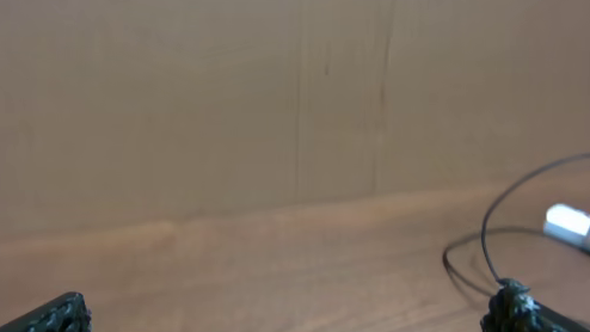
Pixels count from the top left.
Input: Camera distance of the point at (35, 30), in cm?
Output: 50.1 centimeters
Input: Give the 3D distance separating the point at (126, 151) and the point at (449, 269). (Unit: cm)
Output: 51.5 centimeters
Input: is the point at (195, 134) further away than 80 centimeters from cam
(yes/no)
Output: no
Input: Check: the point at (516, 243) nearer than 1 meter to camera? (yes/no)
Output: yes
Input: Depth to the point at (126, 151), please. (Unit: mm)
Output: 597 millimeters
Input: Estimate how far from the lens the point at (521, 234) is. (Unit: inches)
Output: 24.8 inches
